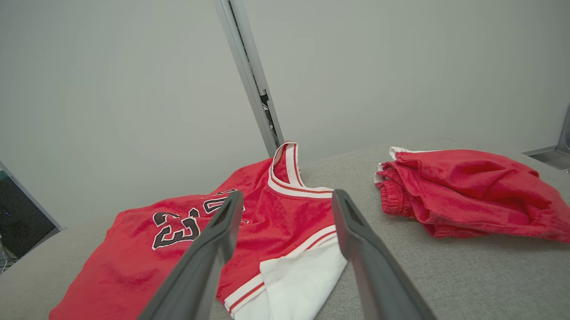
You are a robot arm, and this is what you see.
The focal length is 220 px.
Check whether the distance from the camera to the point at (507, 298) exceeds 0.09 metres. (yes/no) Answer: Yes
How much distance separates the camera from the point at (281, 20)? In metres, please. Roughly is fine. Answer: 0.58 metres
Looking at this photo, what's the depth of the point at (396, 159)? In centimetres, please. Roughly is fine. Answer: 26 centimetres
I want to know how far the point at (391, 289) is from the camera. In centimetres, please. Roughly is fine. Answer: 6 centimetres
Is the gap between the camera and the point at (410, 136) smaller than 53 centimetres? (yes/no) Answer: No
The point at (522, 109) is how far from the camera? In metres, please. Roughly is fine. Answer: 0.67 metres
